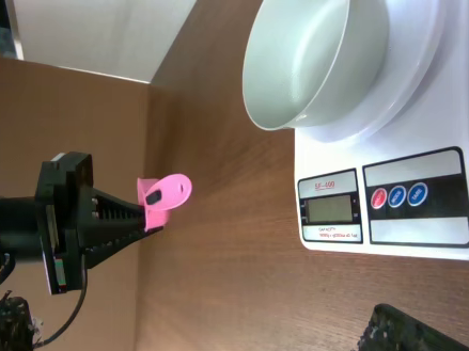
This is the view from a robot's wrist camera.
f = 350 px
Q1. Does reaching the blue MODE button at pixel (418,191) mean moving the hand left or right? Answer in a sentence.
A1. The answer is right.

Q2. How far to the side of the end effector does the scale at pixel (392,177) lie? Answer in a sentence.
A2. I'd say 0.123 metres to the right.

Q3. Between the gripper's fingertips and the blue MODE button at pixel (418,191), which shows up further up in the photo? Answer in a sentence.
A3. The blue MODE button at pixel (418,191) is further up in the photo.

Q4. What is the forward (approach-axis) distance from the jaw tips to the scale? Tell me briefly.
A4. Approx. 0.138 metres.

